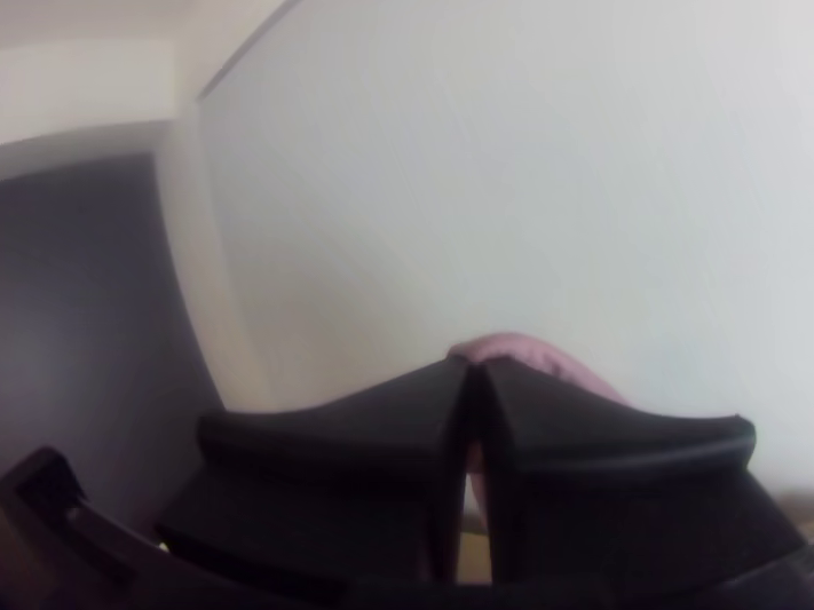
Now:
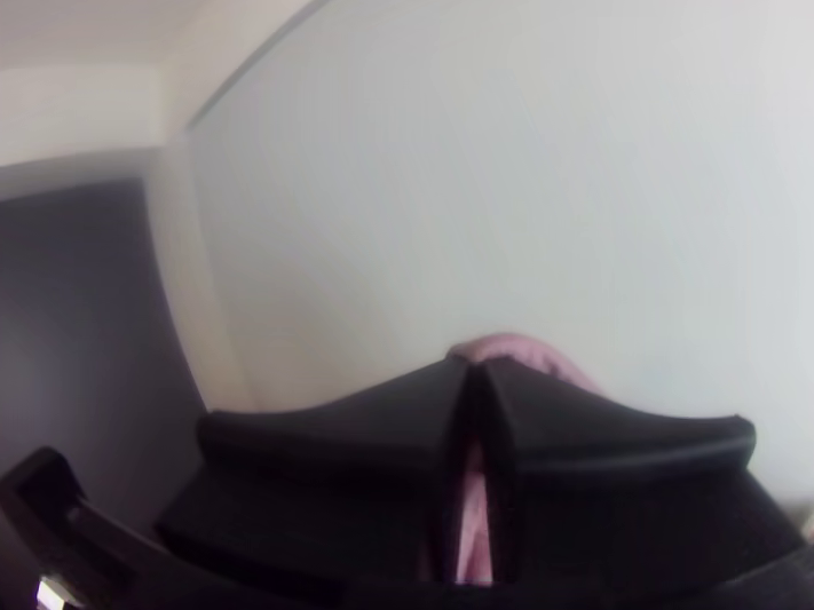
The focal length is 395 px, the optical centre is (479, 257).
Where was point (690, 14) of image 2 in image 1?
out of view
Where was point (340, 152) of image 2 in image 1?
[355, 115]
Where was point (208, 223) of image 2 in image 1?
[219, 194]
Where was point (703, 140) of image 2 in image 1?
[734, 104]
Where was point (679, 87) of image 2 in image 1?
[709, 50]
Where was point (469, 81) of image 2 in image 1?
[491, 40]
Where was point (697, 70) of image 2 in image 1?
[727, 33]
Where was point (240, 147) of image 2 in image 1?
[252, 114]
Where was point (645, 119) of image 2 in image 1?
[674, 81]
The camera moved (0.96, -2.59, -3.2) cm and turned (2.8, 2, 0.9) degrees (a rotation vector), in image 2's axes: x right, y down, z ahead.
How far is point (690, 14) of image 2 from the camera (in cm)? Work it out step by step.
Same point in image 1: out of view, so can't triangulate
Depth by eye ≈ 44.0 cm
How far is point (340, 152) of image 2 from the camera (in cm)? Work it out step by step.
Same point in image 1: (355, 115)
Lens distortion: too large to triangulate
Depth by eye ≈ 73.4 cm
